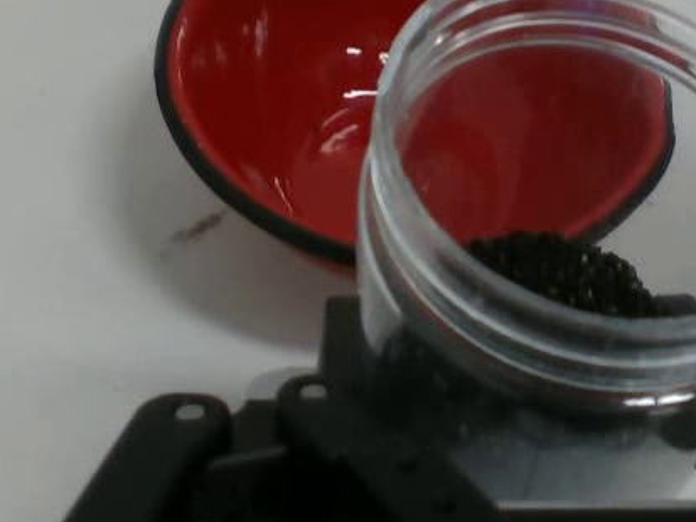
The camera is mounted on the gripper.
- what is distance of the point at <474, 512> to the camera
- 11 centimetres from the camera.
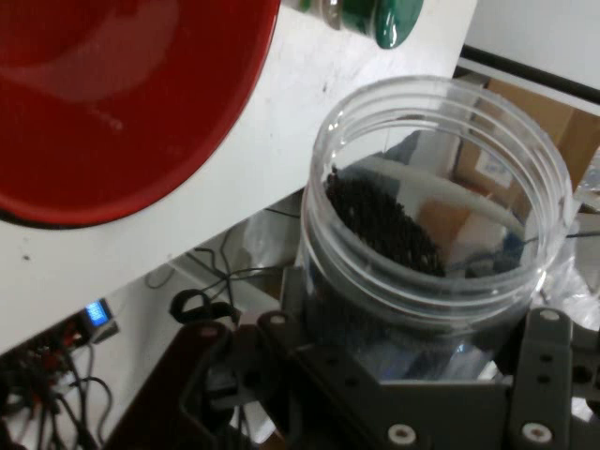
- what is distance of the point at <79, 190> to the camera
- 21 centimetres from the camera.
